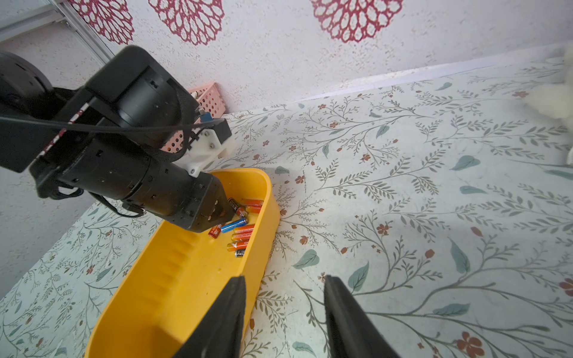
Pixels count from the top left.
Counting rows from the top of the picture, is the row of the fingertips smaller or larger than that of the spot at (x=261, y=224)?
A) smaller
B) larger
B) larger
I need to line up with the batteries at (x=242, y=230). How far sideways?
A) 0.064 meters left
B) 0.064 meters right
A) 0.064 meters left
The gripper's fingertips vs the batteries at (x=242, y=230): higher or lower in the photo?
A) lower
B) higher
A) lower
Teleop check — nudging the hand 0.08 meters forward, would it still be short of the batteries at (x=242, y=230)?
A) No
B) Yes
B) Yes
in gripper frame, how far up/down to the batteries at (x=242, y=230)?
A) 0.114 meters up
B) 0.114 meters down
B) 0.114 meters down
